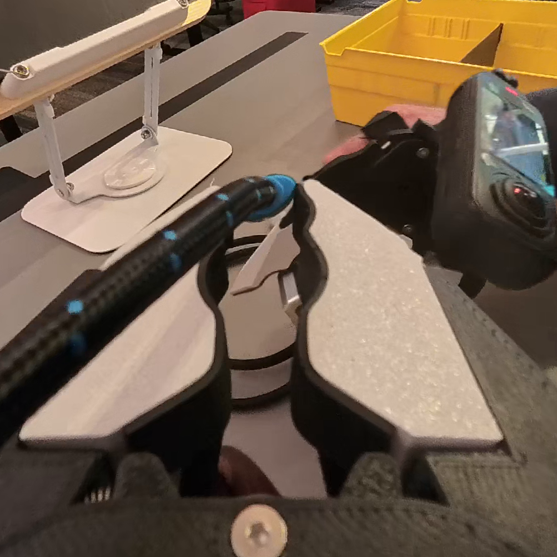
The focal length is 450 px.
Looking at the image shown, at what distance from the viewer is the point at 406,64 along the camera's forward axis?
17.82 inches

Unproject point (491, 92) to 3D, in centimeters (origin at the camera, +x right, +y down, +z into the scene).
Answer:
(9.6, -8.6, 19.9)

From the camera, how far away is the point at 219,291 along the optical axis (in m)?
0.106

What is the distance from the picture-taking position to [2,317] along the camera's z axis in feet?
1.300

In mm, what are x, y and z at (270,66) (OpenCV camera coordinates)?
(-17, -370, 732)

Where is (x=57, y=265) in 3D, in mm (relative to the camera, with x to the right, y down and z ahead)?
(-221, -16, 436)

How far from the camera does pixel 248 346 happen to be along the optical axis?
35.0 centimetres

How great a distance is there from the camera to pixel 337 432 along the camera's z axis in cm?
7.3

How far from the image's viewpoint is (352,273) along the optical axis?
0.093 metres

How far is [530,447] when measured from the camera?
6.6 centimetres

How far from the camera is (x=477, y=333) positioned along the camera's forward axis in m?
0.081

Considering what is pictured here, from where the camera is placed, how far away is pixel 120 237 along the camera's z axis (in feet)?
1.480

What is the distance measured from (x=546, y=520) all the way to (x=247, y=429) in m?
0.263
